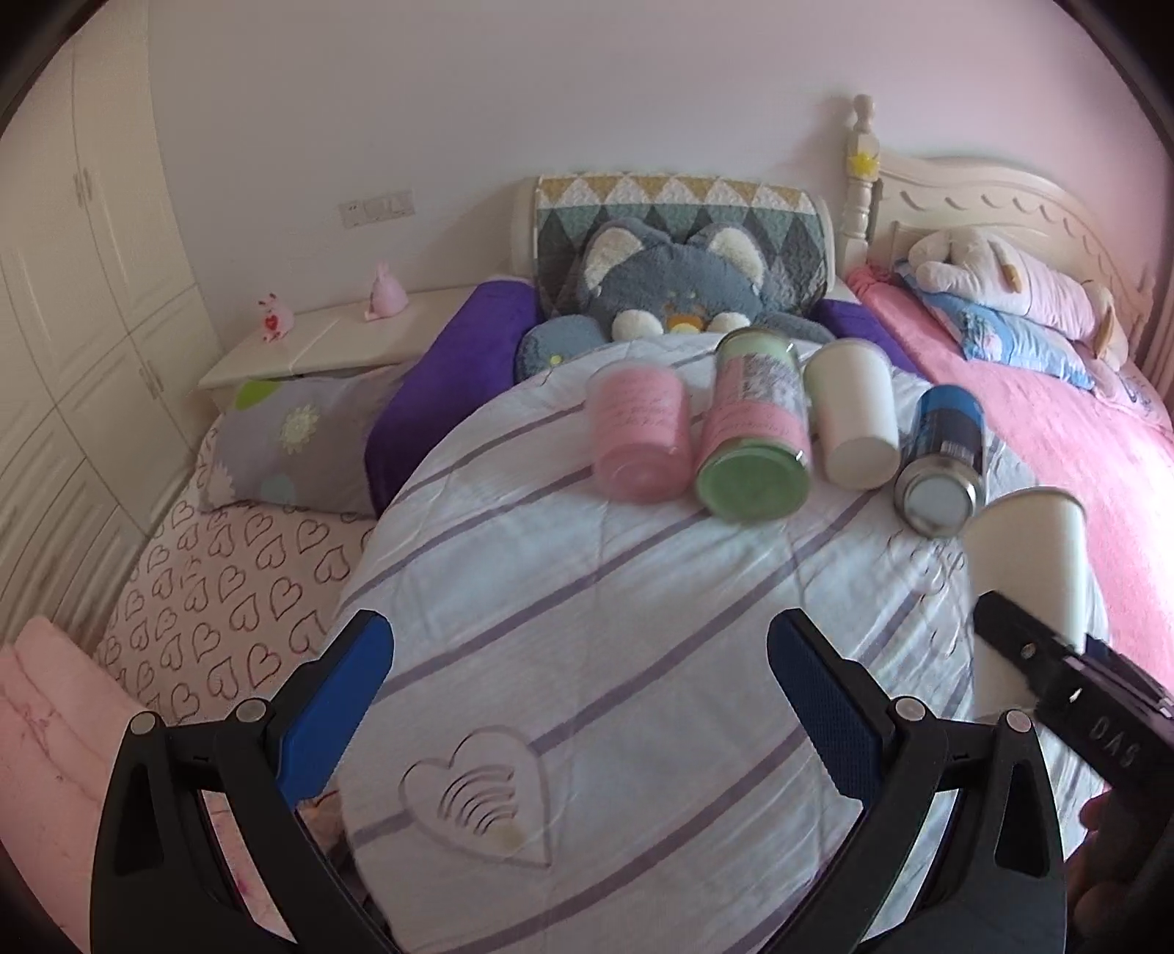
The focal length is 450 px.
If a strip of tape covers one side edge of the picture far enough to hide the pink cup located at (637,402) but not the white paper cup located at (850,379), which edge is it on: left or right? left
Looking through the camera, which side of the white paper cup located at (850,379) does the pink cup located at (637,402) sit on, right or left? left
